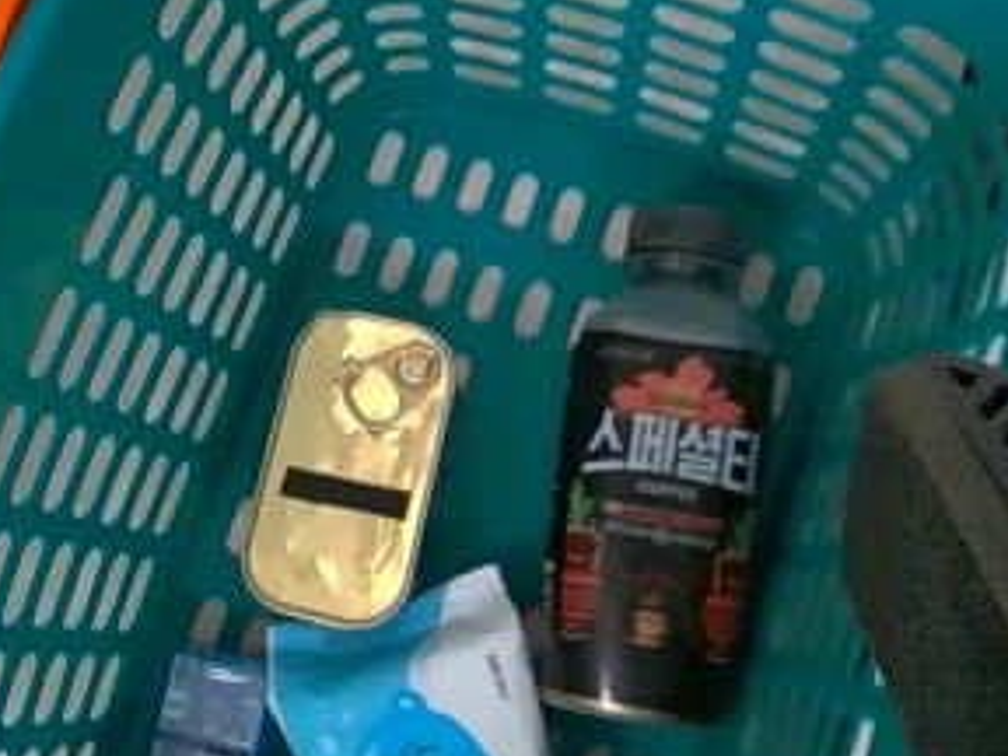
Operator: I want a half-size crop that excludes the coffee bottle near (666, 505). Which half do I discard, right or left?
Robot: Right.
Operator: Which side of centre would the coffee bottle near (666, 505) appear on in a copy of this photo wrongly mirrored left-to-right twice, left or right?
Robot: Right.
